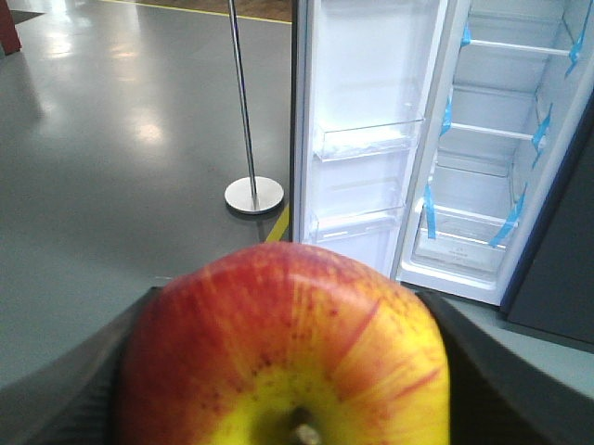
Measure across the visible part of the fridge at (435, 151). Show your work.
Real span ≈ 74.0 cm
Edge pixels: (291, 150), (574, 153)
Span in the image = √((574 − 291)² + (153 − 150)²) = 283 px
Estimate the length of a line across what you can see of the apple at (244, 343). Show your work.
Real span ≈ 6.2 cm
Edge pixels: (127, 343), (442, 343)
Span in the image = 442 − 127 = 315 px
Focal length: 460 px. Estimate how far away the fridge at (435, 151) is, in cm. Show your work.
Distance = focal length × real span ÷ span in the image = 460 × 74.0 ÷ 283 = 120.3 cm
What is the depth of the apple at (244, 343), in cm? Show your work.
Distance = focal length × real span ÷ span in the image = 460 × 6.2 ÷ 315 = 9.1 cm
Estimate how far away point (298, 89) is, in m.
1.078
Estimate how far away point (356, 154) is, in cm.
115.4
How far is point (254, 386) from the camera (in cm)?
8.3
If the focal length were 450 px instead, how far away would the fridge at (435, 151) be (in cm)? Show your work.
Distance = focal length × real span ÷ span in the image = 450 × 74.0 ÷ 283 = 117.7 cm
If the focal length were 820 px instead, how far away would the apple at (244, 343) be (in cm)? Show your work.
Distance = focal length × real span ÷ span in the image = 820 × 6.2 ÷ 315 = 16.1 cm
